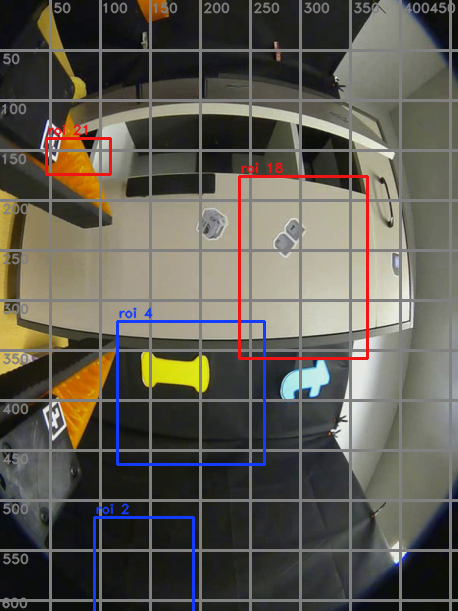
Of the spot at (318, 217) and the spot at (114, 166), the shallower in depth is the spot at (318, 217).
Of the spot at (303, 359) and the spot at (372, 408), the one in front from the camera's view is the spot at (303, 359).
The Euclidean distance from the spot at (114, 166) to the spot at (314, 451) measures fifty-six inches.
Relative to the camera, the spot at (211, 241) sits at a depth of twelve inches.
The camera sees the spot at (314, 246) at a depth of thirteen inches.
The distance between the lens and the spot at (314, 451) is thirty-nine inches.
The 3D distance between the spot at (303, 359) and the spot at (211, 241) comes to thirty-five inches.
